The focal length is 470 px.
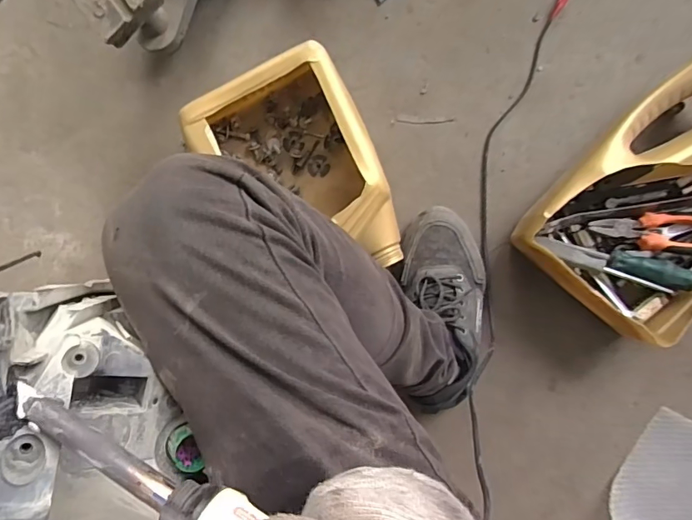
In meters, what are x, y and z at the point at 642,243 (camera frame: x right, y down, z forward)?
(0.361, -0.017, 0.613)

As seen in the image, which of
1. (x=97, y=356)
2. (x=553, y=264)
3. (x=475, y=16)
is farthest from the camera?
(x=475, y=16)

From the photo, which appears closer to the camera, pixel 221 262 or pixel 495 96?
pixel 221 262

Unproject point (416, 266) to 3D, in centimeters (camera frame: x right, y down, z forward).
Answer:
(8.8, 1.0, 61.6)

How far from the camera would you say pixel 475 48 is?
0.652 m

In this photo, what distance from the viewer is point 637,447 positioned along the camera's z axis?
0.656 meters

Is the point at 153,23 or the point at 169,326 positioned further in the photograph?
the point at 153,23

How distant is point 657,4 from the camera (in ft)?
2.079

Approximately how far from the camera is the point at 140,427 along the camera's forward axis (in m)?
0.276

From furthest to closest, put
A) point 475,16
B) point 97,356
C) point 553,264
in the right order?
point 475,16 → point 553,264 → point 97,356

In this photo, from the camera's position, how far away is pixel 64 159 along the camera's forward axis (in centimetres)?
71.3

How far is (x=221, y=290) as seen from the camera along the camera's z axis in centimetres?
25.7

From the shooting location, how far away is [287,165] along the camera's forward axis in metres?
0.670

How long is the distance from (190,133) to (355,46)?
0.262 meters

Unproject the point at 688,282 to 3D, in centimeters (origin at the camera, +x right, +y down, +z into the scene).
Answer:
(41.4, 3.1, 61.0)

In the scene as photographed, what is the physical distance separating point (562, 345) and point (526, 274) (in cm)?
10.7

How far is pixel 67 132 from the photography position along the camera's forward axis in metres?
0.708

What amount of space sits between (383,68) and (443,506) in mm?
597

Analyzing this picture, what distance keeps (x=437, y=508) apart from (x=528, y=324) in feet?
1.723

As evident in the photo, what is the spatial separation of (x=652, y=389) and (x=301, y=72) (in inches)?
25.01

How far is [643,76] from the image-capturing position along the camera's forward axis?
0.630 metres

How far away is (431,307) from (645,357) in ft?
1.001

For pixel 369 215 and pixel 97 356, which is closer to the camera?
pixel 97 356
